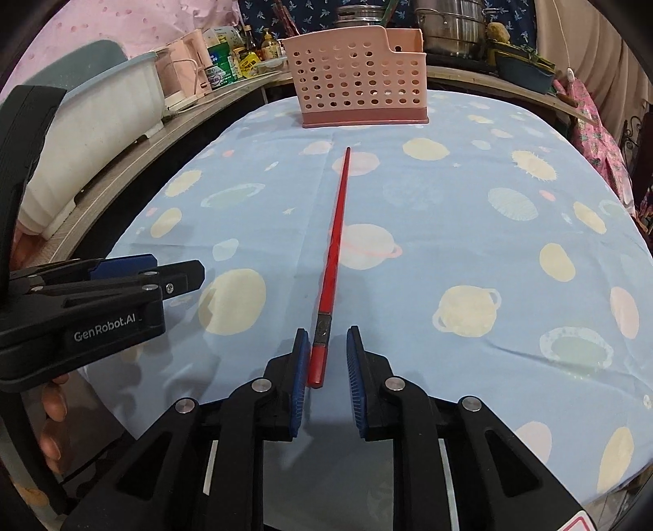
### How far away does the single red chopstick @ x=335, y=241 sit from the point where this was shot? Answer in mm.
roughly 170 mm

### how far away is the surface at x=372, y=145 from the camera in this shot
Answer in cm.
roughly 25.6 cm

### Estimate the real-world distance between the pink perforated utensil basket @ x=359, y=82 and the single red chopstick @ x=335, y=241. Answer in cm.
roughly 25.2 cm

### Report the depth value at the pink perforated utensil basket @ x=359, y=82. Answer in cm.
roughly 26.2 cm

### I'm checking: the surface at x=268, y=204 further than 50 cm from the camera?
no

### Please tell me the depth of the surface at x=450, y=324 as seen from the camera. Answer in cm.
roughly 12.3 cm

